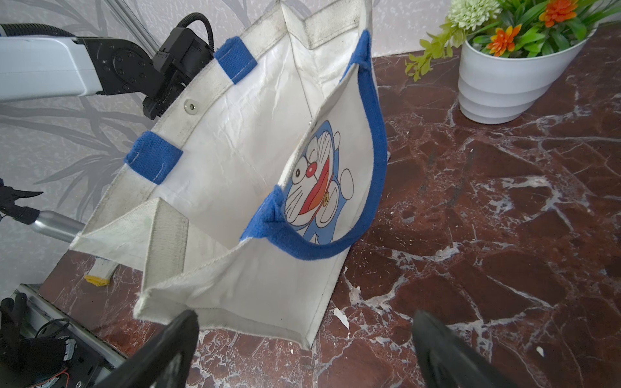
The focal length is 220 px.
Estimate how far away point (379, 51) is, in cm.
56.4
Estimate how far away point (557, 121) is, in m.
0.328
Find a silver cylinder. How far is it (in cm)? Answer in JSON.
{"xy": [52, 224], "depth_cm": 47.3}
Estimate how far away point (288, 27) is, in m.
0.267
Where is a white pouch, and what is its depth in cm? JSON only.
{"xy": [268, 138], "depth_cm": 33.0}
